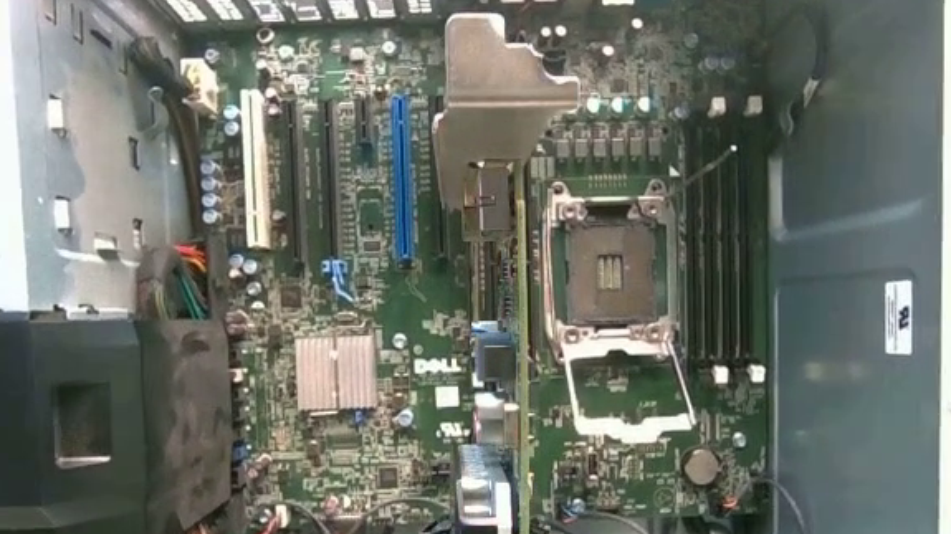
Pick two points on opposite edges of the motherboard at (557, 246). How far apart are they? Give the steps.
Actual size ~ 30.8 cm
Opposite edges: (224, 250), (765, 244)
Size in pixels = sqrt((765 - 224)**2 + (250 - 244)**2) = 541 px
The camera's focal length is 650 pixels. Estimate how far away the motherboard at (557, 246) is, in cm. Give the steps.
Distance = focal length * actual size / size in pixels = 650 * 30.8 / 541 = 37.0 cm
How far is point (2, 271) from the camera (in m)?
0.227
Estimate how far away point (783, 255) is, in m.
0.358
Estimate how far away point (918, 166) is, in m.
0.249
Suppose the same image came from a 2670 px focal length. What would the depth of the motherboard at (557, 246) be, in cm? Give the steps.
Distance = focal length * actual size / size in pixels = 2670 * 30.8 / 541 = 152.0 cm
